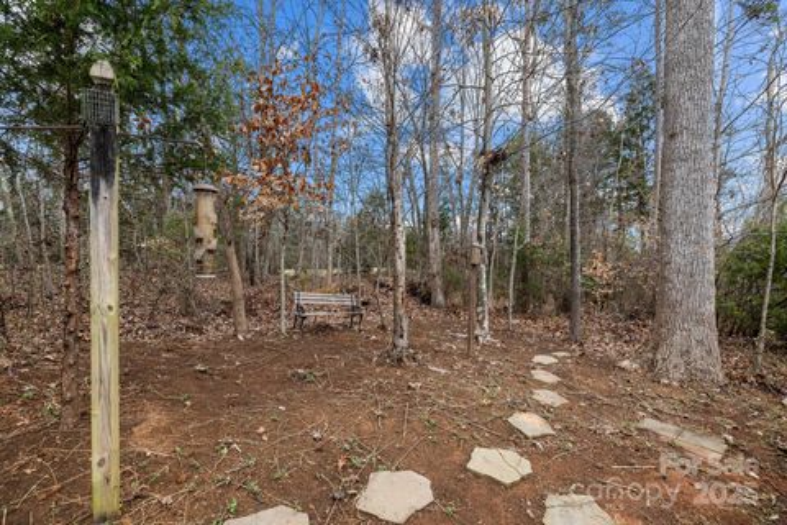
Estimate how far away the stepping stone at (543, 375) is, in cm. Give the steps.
Edges: (530, 370), (560, 380)
True size ≈ 34.5 cm
Size in the image = √((560 - 530)² + (380 - 370)²) = 32 px
Focal length ≈ 340 px
Depth = focal length × true size / size in the image = 340 × 34.5 / 32 = 366.6 cm
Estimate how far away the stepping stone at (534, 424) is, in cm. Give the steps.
Edges: (507, 419), (555, 433)
True size ≈ 38.9 cm
Size in the image = √((555 - 507)² + (433 - 419)²) = 50 px
Depth = focal length × true size / size in the image = 340 × 38.9 / 50 = 264.5 cm
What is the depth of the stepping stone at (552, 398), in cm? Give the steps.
Edges: (532, 393), (567, 403)
True size ≈ 34.3 cm
Size in the image = √((567 - 532)² + (403 - 393)²) = 36 px
Depth = focal length × true size / size in the image = 340 × 34.3 / 36 = 323.9 cm
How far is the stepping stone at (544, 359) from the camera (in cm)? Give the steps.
Edges: (532, 358), (558, 361)
True size ≈ 33.5 cm
Size in the image = √((558 - 532)² + (361 - 358)²) = 26 px
Depth = focal length × true size / size in the image = 340 × 33.5 / 26 = 438.1 cm
